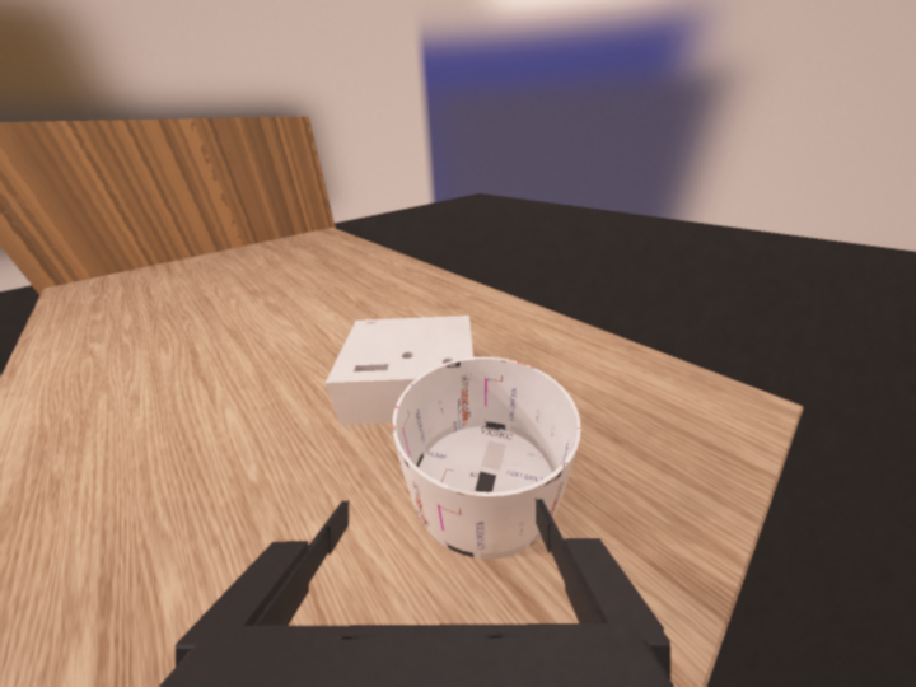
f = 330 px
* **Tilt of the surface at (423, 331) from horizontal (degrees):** 0
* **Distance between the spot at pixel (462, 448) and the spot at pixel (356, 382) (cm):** 11.6
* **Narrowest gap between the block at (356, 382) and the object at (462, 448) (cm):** 0.7
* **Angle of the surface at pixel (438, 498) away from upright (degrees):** 1
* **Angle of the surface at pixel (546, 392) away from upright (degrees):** 1
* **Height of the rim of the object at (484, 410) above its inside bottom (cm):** 8.0
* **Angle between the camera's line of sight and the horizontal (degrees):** 33
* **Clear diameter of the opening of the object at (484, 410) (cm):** 12.5
